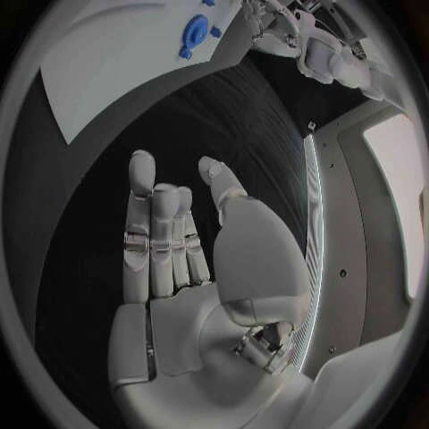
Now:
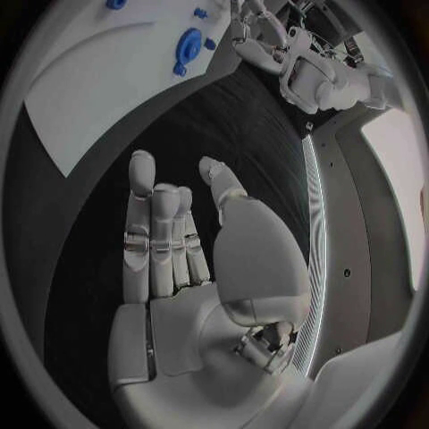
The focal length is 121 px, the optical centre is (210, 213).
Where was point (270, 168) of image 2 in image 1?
[270, 163]
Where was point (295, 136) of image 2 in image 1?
[297, 134]
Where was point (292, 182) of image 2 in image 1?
[292, 180]
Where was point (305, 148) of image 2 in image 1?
[306, 148]
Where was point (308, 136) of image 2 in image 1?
[310, 135]
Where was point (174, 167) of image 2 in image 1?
[174, 155]
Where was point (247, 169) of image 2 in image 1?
[247, 162]
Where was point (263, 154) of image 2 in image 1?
[264, 149]
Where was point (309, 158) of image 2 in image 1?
[310, 158]
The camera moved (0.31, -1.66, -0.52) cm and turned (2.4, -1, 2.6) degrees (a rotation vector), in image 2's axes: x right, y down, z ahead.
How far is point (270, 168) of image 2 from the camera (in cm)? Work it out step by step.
Match in image 1: (270, 163)
Lens distortion: too large to triangulate
Depth ≈ 103.0 cm
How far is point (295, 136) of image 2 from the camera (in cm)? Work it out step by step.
Match in image 1: (297, 134)
Lens distortion: too large to triangulate
Depth ≈ 185.0 cm
